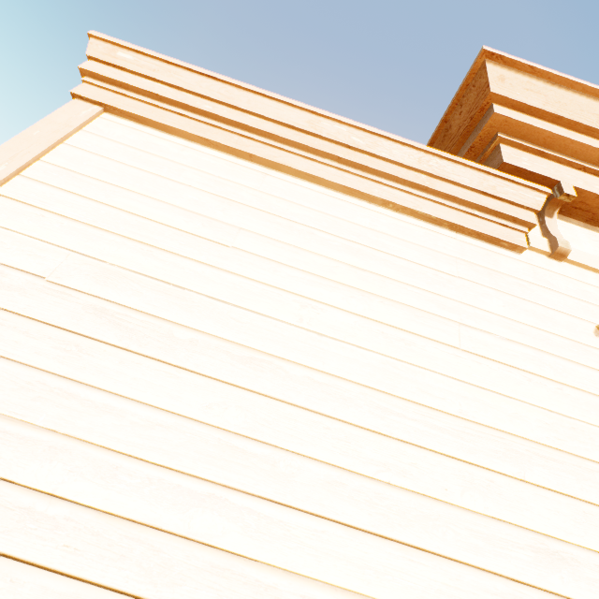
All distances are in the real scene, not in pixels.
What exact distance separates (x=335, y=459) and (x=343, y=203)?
1423 millimetres

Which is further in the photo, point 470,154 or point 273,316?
point 470,154

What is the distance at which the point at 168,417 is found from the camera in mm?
1074

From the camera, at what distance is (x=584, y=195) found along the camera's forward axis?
2137 millimetres

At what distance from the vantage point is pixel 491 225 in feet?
6.43

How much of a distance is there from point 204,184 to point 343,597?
190cm

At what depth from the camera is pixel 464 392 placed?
135cm

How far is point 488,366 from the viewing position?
4.75ft

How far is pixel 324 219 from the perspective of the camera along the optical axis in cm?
177

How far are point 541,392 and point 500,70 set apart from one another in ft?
7.42

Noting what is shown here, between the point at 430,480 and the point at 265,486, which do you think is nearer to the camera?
the point at 265,486

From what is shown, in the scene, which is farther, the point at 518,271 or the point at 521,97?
the point at 521,97

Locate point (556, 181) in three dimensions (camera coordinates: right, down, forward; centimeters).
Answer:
(181, -83, 211)

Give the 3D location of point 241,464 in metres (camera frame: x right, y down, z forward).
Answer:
(-0.20, 0.57, 1.04)

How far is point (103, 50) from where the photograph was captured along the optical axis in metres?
1.99

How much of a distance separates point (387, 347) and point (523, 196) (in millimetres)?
1581

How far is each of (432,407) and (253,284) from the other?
97cm

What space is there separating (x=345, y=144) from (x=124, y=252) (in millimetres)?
1514

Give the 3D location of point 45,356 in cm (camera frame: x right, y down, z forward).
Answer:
(-94, 21, 110)

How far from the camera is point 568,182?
2117 millimetres

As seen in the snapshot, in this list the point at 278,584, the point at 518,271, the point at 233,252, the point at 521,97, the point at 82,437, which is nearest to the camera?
the point at 278,584

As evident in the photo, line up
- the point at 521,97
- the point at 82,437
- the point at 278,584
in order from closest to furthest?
1. the point at 278,584
2. the point at 82,437
3. the point at 521,97

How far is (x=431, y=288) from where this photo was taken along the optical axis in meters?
1.64
